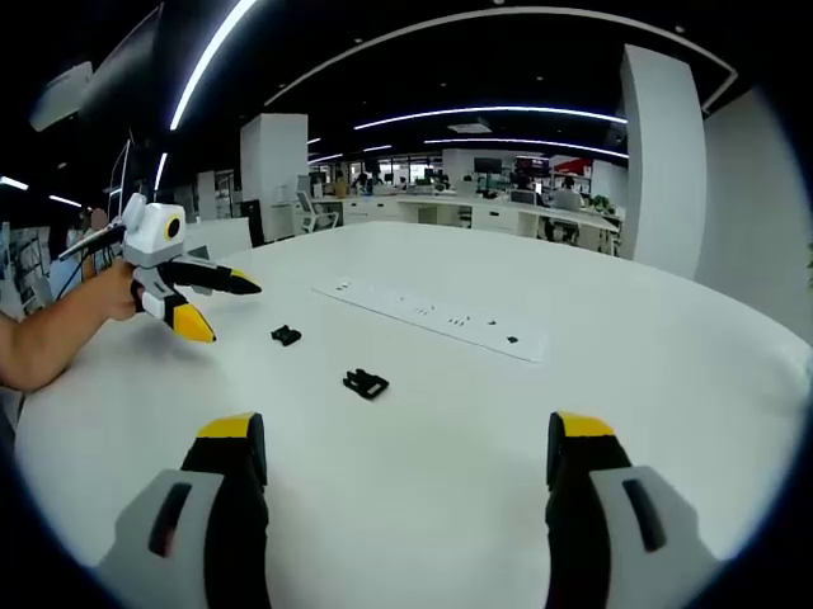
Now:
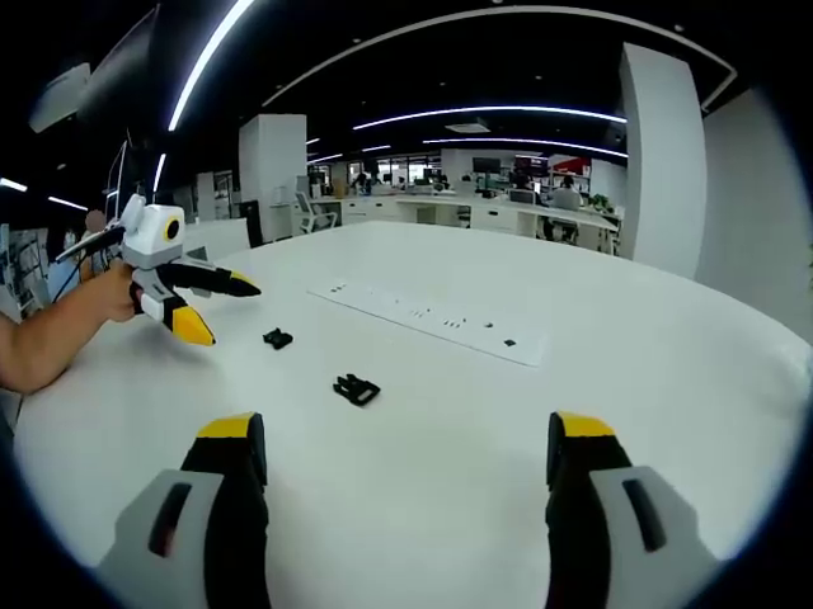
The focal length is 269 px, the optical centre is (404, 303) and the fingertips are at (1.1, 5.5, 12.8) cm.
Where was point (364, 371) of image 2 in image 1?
[371, 367]
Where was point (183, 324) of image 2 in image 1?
[184, 321]
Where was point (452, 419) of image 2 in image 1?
[458, 412]
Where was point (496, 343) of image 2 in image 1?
[499, 339]
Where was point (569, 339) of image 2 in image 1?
[569, 337]
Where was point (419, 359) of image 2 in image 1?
[425, 355]
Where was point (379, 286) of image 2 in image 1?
[382, 284]
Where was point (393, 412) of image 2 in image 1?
[397, 409]
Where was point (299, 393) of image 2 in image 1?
[305, 390]
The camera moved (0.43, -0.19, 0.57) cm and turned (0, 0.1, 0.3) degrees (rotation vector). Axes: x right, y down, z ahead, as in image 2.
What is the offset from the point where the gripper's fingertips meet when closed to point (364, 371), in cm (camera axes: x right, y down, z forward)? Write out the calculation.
Same point in image 1: (371, 367)
Lens distortion: small
Corrected for the turn = (371, 367) rotated by (0, -0.1, -0.3) degrees = (371, 367)
Shift in x = 371 - 364 = 7 px, too small to triangulate
Estimated depth ≈ 20.0 cm
Right of the camera ≈ -3.0 cm
Down from the camera ≈ 5.3 cm
From the fingertips = (right, down, depth) - fingertips = (-3.0, 5.3, 20.0) - (1.1, 5.5, 12.8) = (-4.1, -0.2, 7.2) cm
Between the fingers? no
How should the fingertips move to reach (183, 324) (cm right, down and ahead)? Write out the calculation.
Same point in image 1: (184, 321)
Lens distortion: too large to triangulate
Estimated depth ≈ 18.0 cm
Right of the camera ≈ -19.7 cm
Down from the camera ≈ 1.9 cm
From the fingertips = (right, down, depth) - fingertips = (-19.7, 1.9, 18.0) - (1.1, 5.5, 12.8) = (-20.8, -3.6, 5.2) cm
Between the fingers? no
